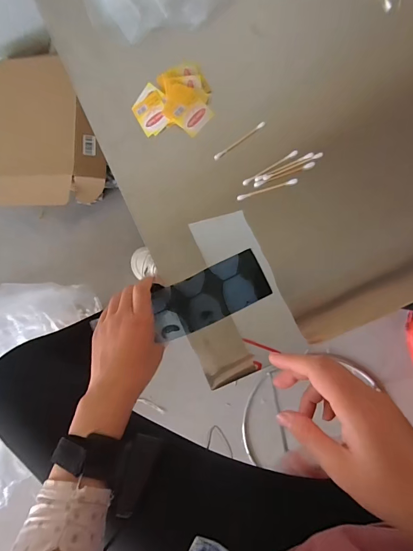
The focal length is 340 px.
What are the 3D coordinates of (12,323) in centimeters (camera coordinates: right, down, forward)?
(-42.5, 10.5, 74.7)

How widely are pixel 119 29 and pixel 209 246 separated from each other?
0.985ft

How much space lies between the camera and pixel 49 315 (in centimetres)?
76.9

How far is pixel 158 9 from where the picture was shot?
0.42 m

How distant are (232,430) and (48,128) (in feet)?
3.04

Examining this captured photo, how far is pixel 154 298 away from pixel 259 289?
4.88 inches

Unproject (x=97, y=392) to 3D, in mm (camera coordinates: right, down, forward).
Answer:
(-108, 117, 340)

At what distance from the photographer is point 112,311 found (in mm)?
388

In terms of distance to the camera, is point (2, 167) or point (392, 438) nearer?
point (392, 438)

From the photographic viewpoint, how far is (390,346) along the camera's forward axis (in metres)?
0.79

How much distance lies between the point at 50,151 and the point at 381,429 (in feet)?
3.36

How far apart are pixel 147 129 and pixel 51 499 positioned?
400 mm

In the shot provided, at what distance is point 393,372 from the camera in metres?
0.78

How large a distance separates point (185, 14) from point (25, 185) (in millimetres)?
718

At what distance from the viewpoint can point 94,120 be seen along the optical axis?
1.419ft

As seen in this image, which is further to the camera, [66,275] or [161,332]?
[66,275]

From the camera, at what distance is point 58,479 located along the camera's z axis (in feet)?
0.97

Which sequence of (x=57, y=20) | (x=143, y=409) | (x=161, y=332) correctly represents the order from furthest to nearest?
(x=143, y=409) > (x=57, y=20) > (x=161, y=332)

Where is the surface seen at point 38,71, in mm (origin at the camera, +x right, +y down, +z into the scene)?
(-426, -516, 864)

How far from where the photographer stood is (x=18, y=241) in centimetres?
94.0

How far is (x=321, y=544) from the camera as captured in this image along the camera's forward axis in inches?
11.35

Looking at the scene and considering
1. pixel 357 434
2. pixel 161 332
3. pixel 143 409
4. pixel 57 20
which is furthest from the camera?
pixel 143 409

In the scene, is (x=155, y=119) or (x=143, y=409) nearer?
(x=155, y=119)
